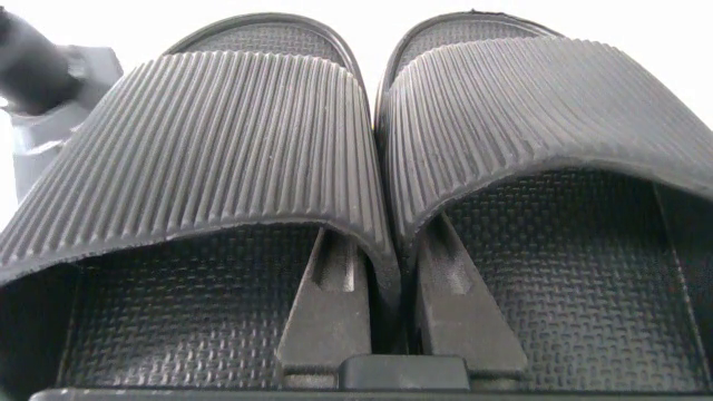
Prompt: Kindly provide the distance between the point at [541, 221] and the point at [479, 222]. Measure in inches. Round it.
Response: 1 inch

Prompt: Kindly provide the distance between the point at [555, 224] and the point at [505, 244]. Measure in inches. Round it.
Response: 1 inch

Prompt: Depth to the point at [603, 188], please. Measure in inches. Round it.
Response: 5 inches

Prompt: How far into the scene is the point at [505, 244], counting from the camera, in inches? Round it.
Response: 5 inches

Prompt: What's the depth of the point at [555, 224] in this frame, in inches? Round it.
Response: 5 inches

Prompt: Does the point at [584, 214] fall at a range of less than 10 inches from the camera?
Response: yes

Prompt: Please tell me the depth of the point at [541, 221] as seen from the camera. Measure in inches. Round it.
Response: 5 inches

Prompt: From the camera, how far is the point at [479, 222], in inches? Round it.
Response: 5 inches

